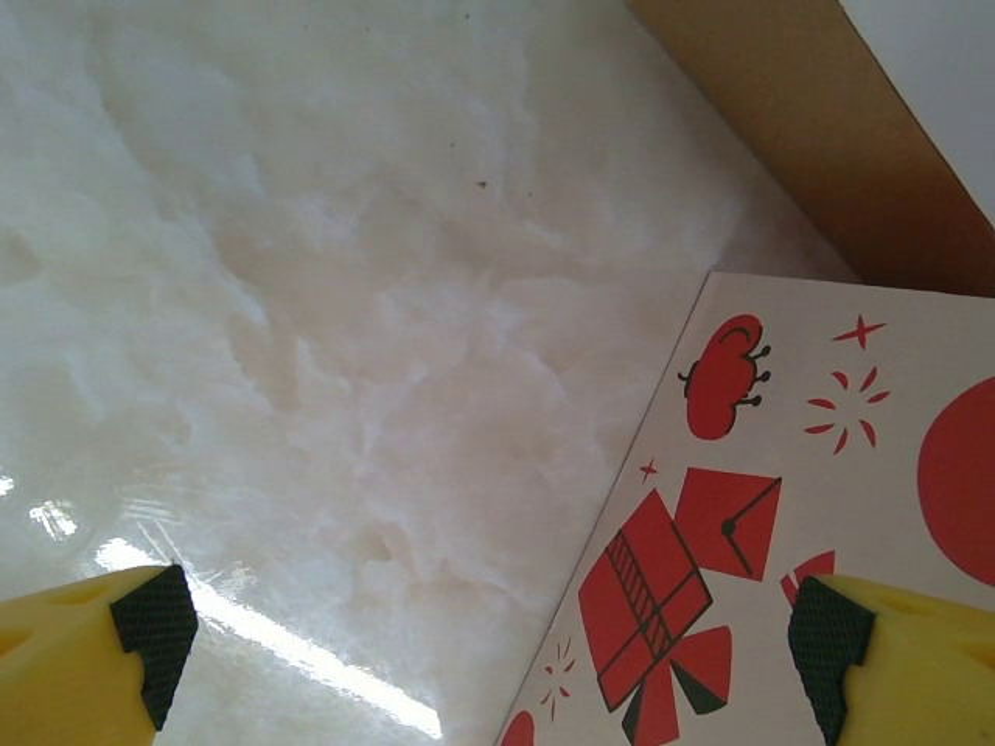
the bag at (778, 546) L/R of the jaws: Right.
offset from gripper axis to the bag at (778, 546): 6.5 centimeters to the right, 2.4 centimeters down.
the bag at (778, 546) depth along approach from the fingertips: 3.9 centimeters.
